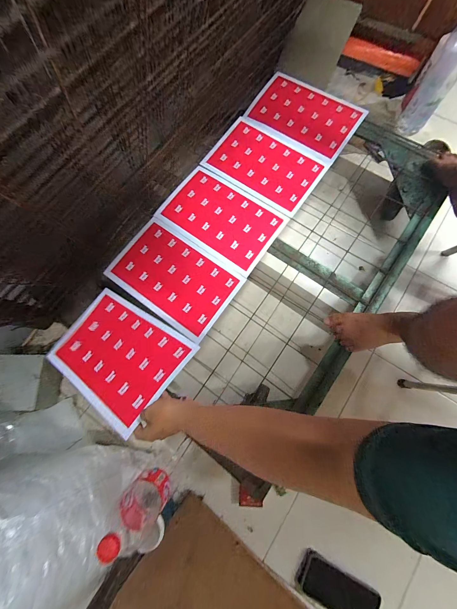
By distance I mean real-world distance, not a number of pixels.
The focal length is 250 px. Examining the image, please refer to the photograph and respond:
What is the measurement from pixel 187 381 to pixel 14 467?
1.394 feet

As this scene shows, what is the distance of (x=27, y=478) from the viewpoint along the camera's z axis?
536 millimetres

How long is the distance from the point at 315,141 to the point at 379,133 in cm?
19.6

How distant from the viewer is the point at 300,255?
0.649 m

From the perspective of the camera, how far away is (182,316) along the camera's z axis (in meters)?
0.639

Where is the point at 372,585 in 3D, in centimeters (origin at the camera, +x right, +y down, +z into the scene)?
(33.4, 65.0, 59.6)

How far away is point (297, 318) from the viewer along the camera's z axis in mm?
744

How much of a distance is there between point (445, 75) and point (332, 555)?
1.393 metres

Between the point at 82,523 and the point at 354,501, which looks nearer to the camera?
the point at 354,501

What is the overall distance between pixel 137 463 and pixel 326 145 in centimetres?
103.8

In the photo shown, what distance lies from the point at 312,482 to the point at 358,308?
1.550ft

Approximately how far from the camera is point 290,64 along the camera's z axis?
974 mm

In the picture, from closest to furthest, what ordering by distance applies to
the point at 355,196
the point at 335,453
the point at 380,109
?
1. the point at 335,453
2. the point at 355,196
3. the point at 380,109

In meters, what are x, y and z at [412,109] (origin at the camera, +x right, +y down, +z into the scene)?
(0.626, -0.668, 0.810)

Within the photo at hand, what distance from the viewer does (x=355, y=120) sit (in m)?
0.725

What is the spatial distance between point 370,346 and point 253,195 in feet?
1.657

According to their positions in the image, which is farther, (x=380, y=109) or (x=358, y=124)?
(x=380, y=109)

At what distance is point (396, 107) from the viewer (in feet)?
2.974

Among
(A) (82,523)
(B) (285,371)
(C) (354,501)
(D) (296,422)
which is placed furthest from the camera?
(B) (285,371)

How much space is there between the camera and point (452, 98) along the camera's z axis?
98.0 cm

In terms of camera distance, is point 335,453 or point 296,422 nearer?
point 335,453

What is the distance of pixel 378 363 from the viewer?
0.706 meters

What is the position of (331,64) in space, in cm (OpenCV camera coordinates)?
(41.2, -96.6, 95.4)
